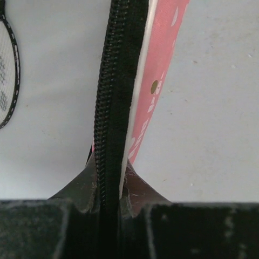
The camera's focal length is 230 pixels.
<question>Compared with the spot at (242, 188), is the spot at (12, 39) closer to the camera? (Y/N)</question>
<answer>N</answer>
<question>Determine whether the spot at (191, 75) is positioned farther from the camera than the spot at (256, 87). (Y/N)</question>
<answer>Y</answer>
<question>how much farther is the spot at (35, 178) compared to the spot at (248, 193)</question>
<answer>209 mm</answer>
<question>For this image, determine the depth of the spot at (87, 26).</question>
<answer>278 mm</answer>
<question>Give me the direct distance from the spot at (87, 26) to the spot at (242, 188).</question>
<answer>242 mm</answer>
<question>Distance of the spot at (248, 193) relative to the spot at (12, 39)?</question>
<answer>397 mm</answer>
